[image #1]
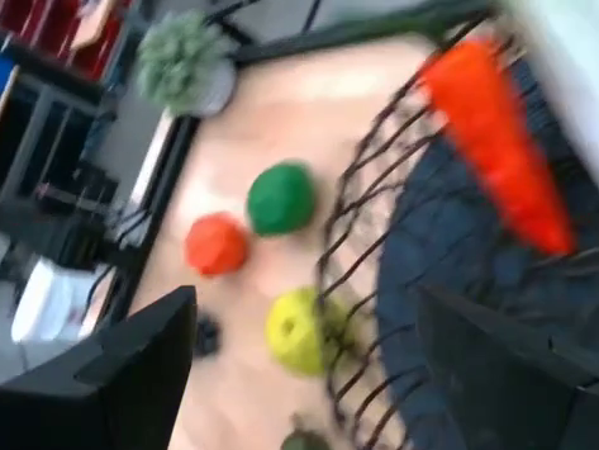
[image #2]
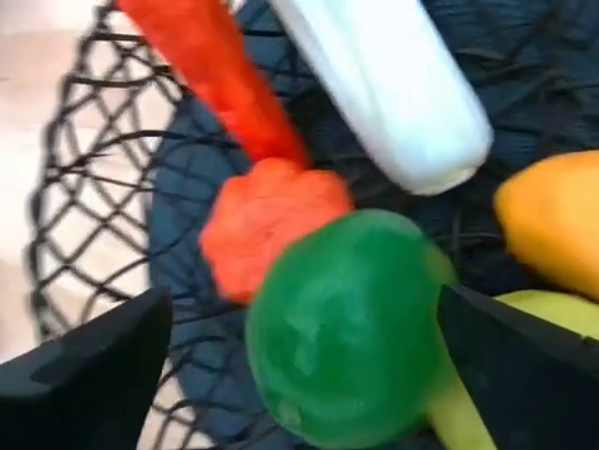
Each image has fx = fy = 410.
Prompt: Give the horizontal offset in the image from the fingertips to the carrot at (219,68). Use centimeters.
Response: left by 3.1

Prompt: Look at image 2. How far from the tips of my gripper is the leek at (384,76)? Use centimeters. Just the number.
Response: 9.2

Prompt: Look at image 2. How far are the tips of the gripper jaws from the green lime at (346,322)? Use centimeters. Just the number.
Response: 1.4

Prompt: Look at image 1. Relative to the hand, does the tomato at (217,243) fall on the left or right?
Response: left

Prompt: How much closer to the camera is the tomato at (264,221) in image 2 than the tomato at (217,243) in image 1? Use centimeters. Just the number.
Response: 29.0

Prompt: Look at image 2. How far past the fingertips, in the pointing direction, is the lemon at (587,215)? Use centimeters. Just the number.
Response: 3.0

